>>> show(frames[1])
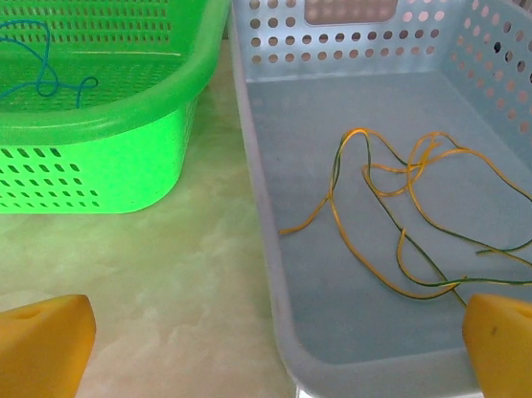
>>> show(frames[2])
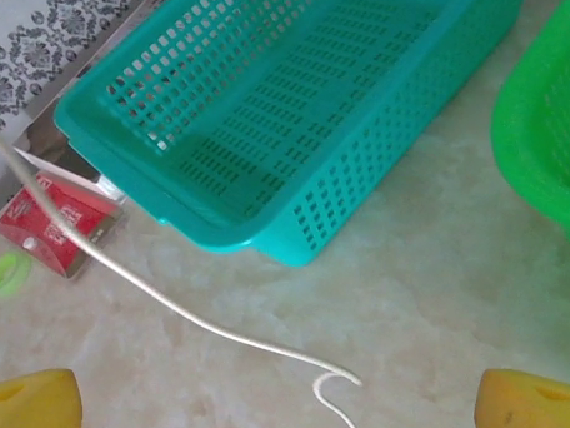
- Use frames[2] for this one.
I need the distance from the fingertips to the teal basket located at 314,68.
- 40.8 cm
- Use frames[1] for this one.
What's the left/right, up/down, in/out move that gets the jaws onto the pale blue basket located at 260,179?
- left 0.7 cm / up 1.0 cm / forward 5.4 cm
